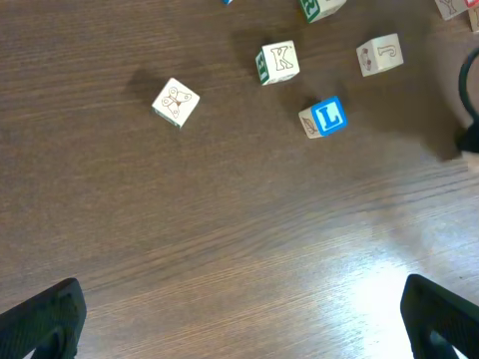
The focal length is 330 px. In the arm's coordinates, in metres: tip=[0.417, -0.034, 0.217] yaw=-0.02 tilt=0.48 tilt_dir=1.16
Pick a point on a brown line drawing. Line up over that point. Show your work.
Brown line drawing: pixel (389, 49)
Going straight down, the gripper lands at: (198, 209)
Offset right in the picture ≈ 0.183 m
Offset up in the picture ≈ 0.161 m
Picture right, in the arm's axes = (cos(yaw), sin(yaw)) = (cos(-0.02), sin(-0.02)) = (1.000, -0.020)
Picture up, in the arm's axes = (-sin(yaw), cos(yaw)) = (0.020, 1.000)
Move = offset right × picture right + offset up × picture up = 0.183 × (1.000, -0.020) + 0.161 × (0.020, 1.000) = (0.186, 0.157) m
New position = tip + move = (0.417, -0.034) + (0.186, 0.157) = (0.603, 0.123) m
Distance to move = √(0.186² + 0.157²) = 0.243 m
Lined up before the move (within 0.02 m)? 0.243 ≥ 0.02, so no
